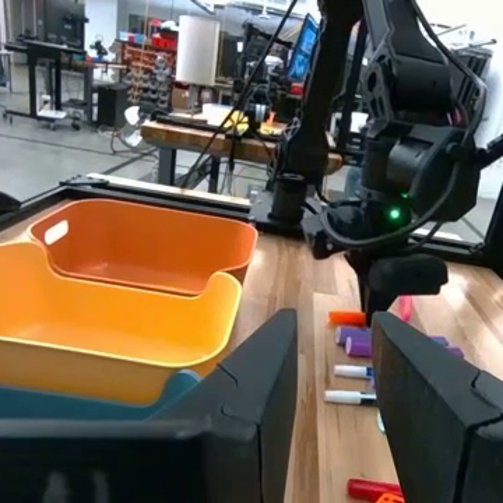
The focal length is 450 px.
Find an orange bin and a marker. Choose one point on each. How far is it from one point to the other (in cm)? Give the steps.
Orange bin: at (123, 243), depth ≈ 56.3 cm
Marker: at (334, 396), depth ≈ 40.0 cm
Gap across the image ≈ 28.7 cm
Depth gap = 56.3 - 40.0 = 16.3 cm
Straight-line distance = sqrt(gap across the image^2 + depth gap^2) = sqrt(28.7^2 + 16.3^2) = 33.0 cm
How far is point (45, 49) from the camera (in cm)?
407.2
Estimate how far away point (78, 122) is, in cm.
434.3
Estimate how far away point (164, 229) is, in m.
0.552
